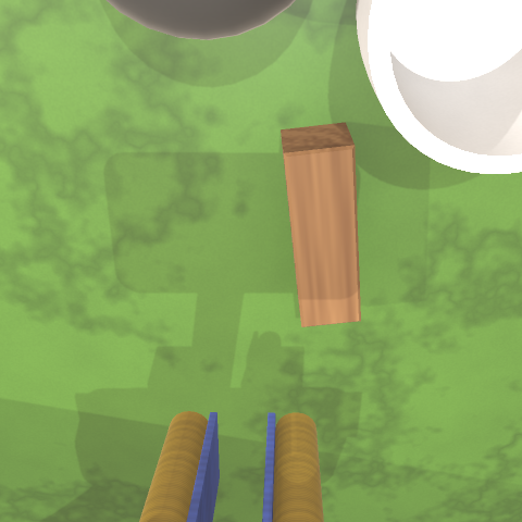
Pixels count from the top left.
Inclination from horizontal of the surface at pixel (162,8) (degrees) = 48
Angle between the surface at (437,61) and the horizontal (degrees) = 0
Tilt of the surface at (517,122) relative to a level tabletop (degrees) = 86
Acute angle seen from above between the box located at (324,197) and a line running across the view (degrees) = 83
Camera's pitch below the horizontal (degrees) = 58
